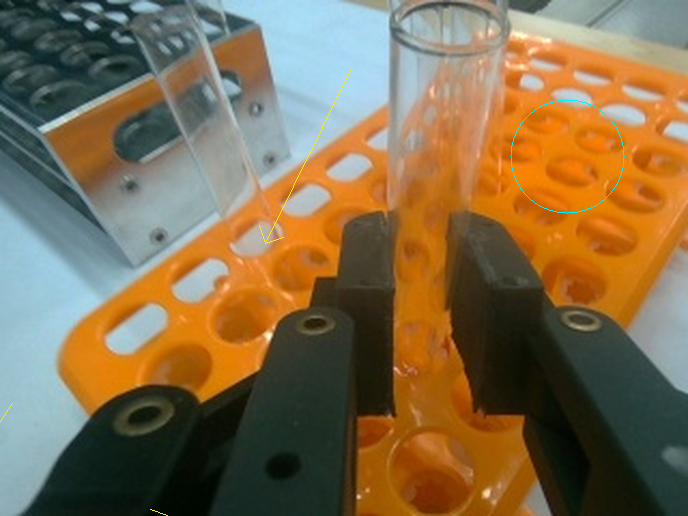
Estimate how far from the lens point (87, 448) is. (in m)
Somewhere near 0.057 metres.
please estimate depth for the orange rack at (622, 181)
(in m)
I'd say 0.152 metres.
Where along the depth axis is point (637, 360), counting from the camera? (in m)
Somewhere near 0.061 metres.
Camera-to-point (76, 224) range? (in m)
0.250 metres from the camera.
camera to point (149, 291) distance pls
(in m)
It's 0.147 metres away.
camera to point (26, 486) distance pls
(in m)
Depth: 0.163 metres.
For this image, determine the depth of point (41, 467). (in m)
Around 0.167 metres.
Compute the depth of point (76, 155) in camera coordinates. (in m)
Roughly 0.182 metres.
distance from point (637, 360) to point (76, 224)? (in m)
0.260 metres or so.
